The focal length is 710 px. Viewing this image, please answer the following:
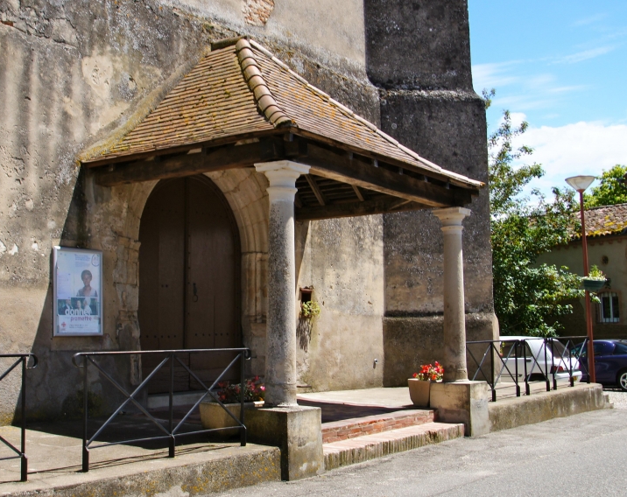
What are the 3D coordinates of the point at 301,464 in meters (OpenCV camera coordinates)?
(-0.11, 1.95, 6.41)

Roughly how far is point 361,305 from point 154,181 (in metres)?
4.77

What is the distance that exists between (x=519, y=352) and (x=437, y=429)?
25.0 ft

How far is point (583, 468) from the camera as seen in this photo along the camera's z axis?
6.91 m

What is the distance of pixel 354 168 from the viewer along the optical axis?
7.88 meters

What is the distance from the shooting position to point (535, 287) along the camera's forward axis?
66.6 ft

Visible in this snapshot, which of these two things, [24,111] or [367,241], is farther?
[367,241]

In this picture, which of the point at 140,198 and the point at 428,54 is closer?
the point at 140,198

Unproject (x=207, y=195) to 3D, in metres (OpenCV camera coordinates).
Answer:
(-1.45, -0.73, 9.75)

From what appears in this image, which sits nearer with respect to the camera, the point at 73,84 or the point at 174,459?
the point at 174,459

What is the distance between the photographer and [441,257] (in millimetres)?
13064

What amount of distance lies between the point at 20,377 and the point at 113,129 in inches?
119

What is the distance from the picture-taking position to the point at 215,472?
5.69m

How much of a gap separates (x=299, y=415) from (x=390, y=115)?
787cm

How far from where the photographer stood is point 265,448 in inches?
246

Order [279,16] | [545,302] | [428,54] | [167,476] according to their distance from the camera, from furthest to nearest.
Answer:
[545,302] → [428,54] → [279,16] → [167,476]

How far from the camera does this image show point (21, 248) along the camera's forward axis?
7347 mm

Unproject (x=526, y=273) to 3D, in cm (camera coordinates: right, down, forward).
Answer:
(605, 71, 2016)

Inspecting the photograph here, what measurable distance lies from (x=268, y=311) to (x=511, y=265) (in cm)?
1454

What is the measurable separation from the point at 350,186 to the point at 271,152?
135 inches

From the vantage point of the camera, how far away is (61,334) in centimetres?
759

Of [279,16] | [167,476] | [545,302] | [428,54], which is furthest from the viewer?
[545,302]

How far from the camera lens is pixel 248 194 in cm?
990
